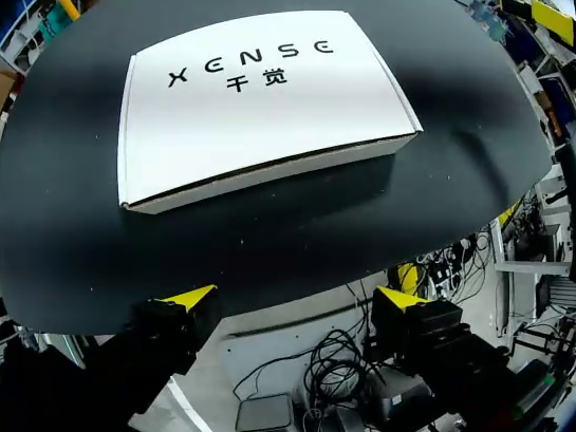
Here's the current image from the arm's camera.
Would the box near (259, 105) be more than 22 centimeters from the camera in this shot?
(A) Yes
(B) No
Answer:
B
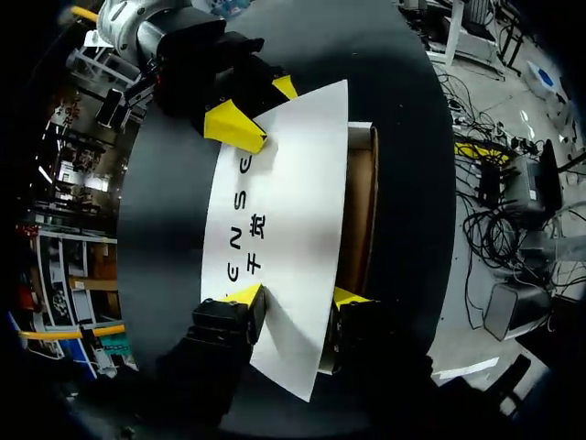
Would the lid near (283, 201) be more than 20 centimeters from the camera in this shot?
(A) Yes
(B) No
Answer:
B
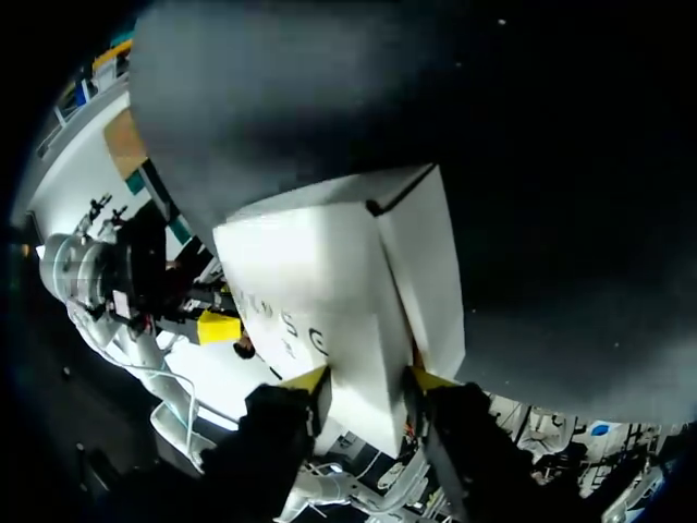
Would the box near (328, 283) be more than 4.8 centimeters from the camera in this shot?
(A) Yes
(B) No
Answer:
A
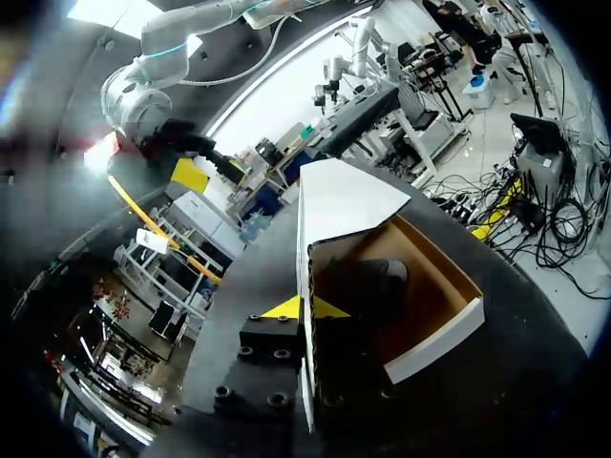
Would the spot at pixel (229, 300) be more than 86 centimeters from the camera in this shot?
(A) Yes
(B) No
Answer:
B
